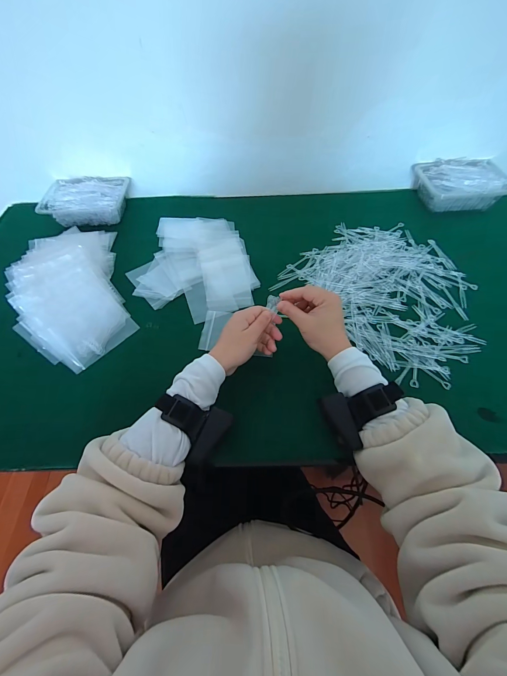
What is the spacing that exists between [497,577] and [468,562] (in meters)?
0.019

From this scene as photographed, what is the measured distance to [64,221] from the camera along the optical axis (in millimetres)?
643

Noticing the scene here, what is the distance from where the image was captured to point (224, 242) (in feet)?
1.976

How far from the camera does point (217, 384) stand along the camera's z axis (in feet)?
1.297

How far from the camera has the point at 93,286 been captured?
50.1cm

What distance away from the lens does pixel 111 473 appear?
311mm

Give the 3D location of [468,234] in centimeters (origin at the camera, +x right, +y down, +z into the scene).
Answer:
(47.1, -22.7, 64.5)

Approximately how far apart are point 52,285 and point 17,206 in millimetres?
412

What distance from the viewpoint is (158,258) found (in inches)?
23.39

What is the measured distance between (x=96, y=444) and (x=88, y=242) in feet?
1.302

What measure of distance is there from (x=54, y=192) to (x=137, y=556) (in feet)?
2.365

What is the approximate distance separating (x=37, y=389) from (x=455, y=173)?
887 millimetres

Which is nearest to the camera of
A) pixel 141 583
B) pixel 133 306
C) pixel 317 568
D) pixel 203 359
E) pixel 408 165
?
pixel 141 583

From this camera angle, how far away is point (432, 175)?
63.0cm

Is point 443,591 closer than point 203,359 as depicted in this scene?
Yes

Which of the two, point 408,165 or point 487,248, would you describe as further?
point 408,165

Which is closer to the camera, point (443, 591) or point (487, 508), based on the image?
point (443, 591)

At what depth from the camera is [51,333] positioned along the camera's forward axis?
45.7 cm

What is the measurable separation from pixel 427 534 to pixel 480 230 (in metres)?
0.626

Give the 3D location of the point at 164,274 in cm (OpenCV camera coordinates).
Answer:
(-17.2, -12.2, 56.6)

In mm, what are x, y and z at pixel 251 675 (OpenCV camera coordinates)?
(-1, 225, 197)

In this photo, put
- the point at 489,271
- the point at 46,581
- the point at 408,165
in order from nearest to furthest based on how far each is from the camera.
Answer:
1. the point at 46,581
2. the point at 489,271
3. the point at 408,165

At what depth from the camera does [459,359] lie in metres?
0.454
